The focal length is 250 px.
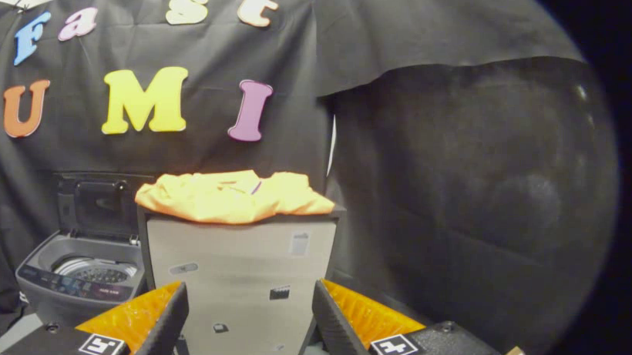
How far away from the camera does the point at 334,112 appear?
1063 mm

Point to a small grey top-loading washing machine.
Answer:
(82,276)

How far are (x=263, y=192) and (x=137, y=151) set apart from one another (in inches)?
27.59

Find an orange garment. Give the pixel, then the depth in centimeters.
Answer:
(232,198), 40.7 centimeters

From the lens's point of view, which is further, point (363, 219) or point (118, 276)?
point (363, 219)

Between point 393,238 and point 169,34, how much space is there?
49.11 inches

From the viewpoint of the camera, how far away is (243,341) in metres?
0.449

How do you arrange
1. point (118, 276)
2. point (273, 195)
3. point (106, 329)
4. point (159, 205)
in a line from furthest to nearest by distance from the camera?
point (118, 276)
point (273, 195)
point (159, 205)
point (106, 329)

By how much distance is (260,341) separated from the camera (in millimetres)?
467

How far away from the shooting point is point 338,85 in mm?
860

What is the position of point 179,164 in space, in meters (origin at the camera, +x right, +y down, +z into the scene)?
(-0.534, -0.065, 0.879)

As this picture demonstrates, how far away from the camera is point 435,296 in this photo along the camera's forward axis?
1.883ft

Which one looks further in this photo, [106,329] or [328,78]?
[328,78]

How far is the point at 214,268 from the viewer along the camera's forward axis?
15.16 inches

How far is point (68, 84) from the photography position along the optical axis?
570mm

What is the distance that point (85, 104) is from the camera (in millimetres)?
636

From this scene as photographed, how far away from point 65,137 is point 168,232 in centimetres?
88.4

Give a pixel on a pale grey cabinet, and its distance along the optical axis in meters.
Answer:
(240, 293), 0.416 meters

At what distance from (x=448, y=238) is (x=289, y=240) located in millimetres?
429

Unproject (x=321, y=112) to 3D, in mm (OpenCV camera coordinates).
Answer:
(35, -323, 1059)
